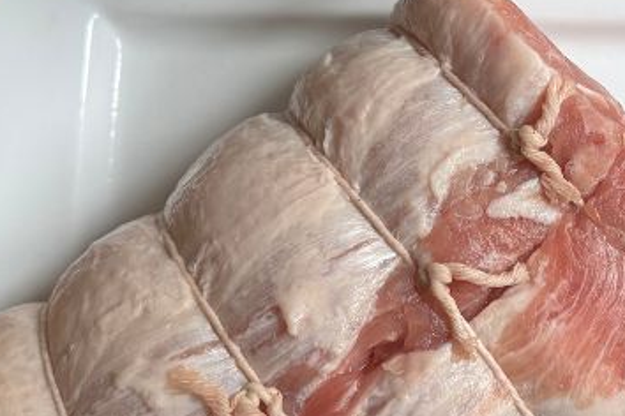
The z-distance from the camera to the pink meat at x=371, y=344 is 15.2 in.
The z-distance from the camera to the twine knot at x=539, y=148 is 15.3 in.
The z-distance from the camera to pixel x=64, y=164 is 17.9 in.
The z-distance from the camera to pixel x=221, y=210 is 15.7 in.
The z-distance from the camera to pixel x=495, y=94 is 15.6 in.
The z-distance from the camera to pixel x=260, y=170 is 15.8 in.
